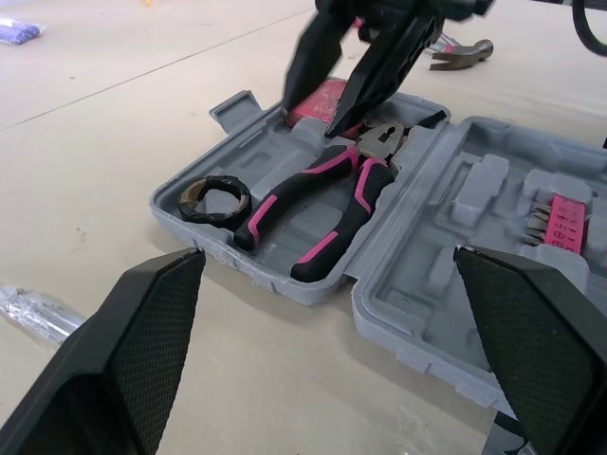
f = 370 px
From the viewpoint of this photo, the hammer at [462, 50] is 37.1 centimeters away.
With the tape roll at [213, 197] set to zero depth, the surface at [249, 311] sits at -5.0 centimeters.
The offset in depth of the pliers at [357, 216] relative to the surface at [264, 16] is -27.4 centimeters.
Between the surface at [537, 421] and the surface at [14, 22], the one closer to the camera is the surface at [537, 421].
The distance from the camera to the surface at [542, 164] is 24.1 centimeters.
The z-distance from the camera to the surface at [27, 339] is 15.9 centimeters.
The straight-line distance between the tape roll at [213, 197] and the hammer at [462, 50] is 30.9 centimeters.
